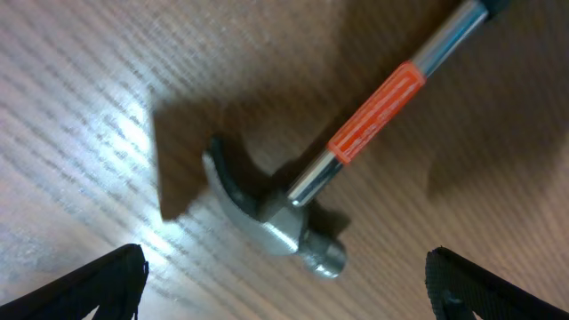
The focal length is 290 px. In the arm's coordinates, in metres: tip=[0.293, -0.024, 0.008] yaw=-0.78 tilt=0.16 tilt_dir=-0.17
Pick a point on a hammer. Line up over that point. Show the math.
Hammer: pixel (269, 217)
Spot straight below the gripper: (281, 249)
Gap right in the picture ≈ -0.004 m
Gap up in the picture ≈ 0.013 m
Picture right, in the arm's axes = (cos(yaw), sin(yaw)) = (cos(-0.78), sin(-0.78)) = (0.711, -0.703)
Picture up, in the arm's axes = (-sin(yaw), cos(yaw)) = (0.703, 0.711)
Move = gap right × picture right + gap up × picture up = -0.004 × (0.711, -0.703) + 0.013 × (0.703, 0.711) = (0.006, 0.012) m
Goal = tip + move = (0.293, -0.024) + (0.006, 0.012) = (0.299, -0.012) m
Length of the move = √(0.006² + 0.012²) = 0.013 m
Lined up already (within 0.02 m)? 0.013 < 0.02, so yes
